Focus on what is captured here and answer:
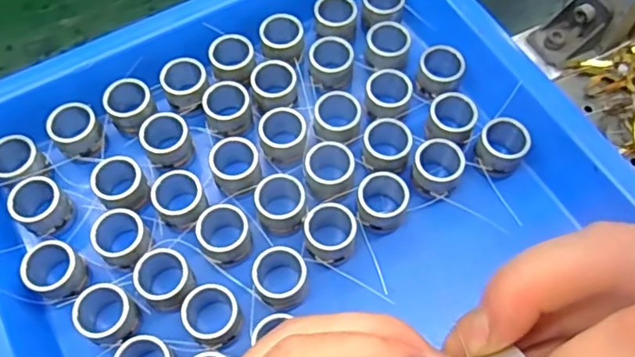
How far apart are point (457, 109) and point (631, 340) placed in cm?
20.6

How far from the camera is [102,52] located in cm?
32.2

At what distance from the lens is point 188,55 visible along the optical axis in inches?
13.16

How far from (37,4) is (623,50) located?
1.237 ft

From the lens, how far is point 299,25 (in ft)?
1.122

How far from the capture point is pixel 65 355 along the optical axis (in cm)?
27.6

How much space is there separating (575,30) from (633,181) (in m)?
0.125

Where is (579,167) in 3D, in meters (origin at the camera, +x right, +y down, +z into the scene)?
(0.132, -0.006, 0.300)

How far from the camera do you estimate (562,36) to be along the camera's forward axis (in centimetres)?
36.1

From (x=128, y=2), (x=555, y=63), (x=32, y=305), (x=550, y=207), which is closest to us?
(x=32, y=305)

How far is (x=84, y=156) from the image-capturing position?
318mm

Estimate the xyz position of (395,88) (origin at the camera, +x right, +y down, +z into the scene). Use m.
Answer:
(0.044, -0.051, 0.337)

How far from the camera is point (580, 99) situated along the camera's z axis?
353 millimetres

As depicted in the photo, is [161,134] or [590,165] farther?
[161,134]

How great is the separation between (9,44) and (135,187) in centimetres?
16.0

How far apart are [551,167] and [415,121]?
7.7cm

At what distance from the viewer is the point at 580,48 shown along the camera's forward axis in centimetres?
35.9

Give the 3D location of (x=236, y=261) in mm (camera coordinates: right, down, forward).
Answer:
(-40, 41, 290)

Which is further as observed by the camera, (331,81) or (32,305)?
(331,81)

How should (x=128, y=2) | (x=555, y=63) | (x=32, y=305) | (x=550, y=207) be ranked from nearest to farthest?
(x=32, y=305), (x=550, y=207), (x=555, y=63), (x=128, y=2)

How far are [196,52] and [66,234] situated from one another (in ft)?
0.396

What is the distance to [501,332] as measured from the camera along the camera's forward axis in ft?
0.486

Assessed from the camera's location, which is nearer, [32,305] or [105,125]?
[32,305]
